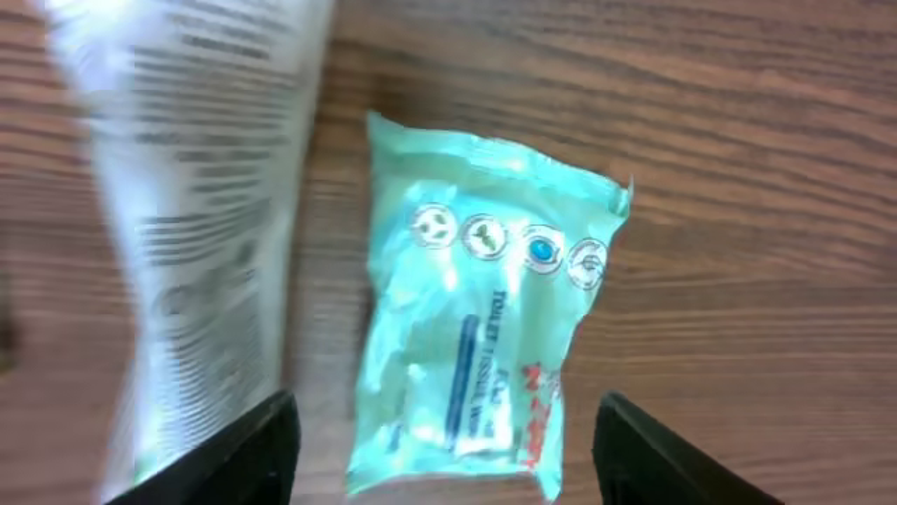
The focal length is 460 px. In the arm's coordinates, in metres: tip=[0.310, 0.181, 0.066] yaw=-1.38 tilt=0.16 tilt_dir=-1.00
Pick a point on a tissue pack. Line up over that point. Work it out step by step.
Tissue pack: at (477, 337)
Where the gripper would land: (423, 322)
Offset right in the picture ≈ 0.016 m
Offset up in the picture ≈ -0.004 m
Picture right, in the arm's axes = (cos(yaw), sin(yaw)) = (cos(-1.38), sin(-1.38)) = (0.190, -0.982)
Picture up, in the arm's axes = (-sin(yaw), cos(yaw)) = (0.982, 0.190)
Move = offset right · picture right + offset up · picture up = 0.016 · (0.190, -0.982) + (-0.004) · (0.982, 0.190) = (-0.001, -0.016) m
Goal = tip + move = (0.310, 0.181) + (-0.001, -0.016) = (0.309, 0.165) m
Length of the move = √((-0.001)² + (-0.016)²) = 0.016 m
Lined up to begin with (within 0.02 m)? 0.016 < 0.02, so yes
